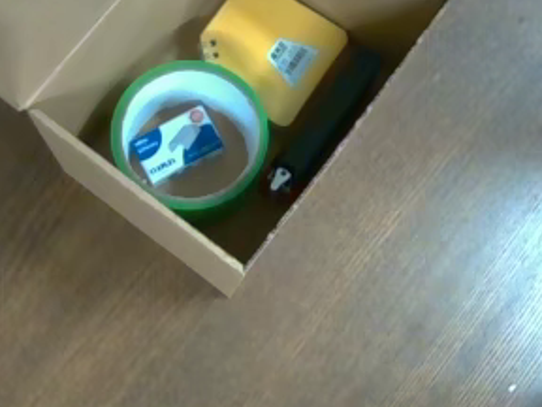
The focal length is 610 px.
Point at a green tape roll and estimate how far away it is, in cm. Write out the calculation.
Location: (187, 80)
Edges: (131, 86), (253, 180)
Size in pixels = sqrt((253 - 131)**2 + (180 - 86)**2) = 154 px
Actual size ~ 8.9 cm
Distance = focal length * actual size / size in pixels = 610 * 8.9 / 154 = 35.3 cm
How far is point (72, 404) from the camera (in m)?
0.372
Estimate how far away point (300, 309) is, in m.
0.380
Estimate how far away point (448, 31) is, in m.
0.411
